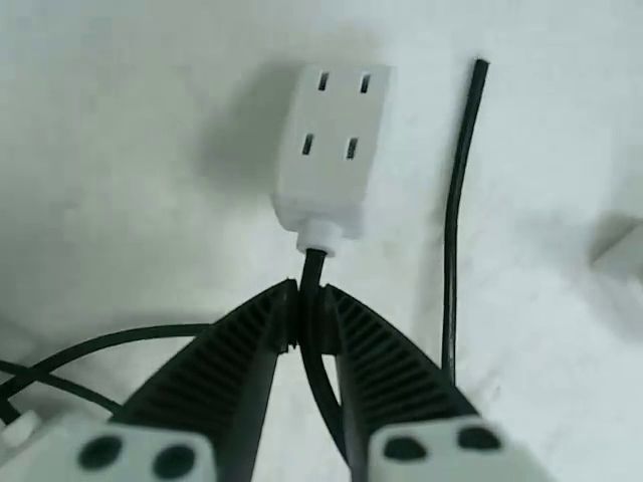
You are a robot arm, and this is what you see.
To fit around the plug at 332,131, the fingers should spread 3cm.
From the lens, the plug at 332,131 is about 13cm away.
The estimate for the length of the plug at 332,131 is 5cm.
